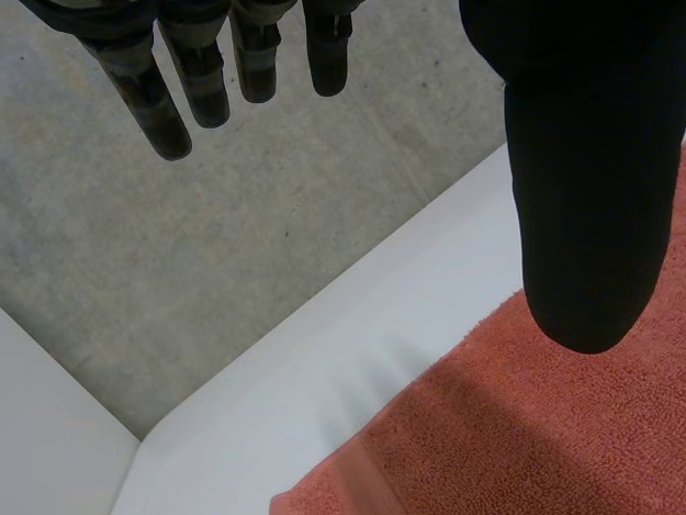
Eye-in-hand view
Q1. Give me the depth of the spot at column 41, row 104. Reply in plain English.
A1. The depth is 553 mm.

Q2. What's the range from the camera to the spot at column 223, row 462? Reply in plain English.
A2. The depth is 401 mm.

Q3. what is distance of the spot at column 69, row 272 to the camera
Reply in plain English.
A3. About 586 mm from the camera.

Q4. Figure out the depth difference between the spot at column 364, row 374 and the closer spot at column 658, row 428
Reply in plain English.
A4. The gap is 193 mm.

Q5. Tell me how far into the scene the spot at column 47, row 152 sits, measured from the camera. Reply in plain English.
A5. It's roughly 562 mm from the lens.

Q6. What's the depth to the spot at column 22, row 231? Reply in plain English.
A6. Approximately 567 mm.

Q7. Find the real distance, not the image one, between the spot at column 47, row 152 and the spot at column 69, row 272. Reply in plain English.
A7. approx 162 mm

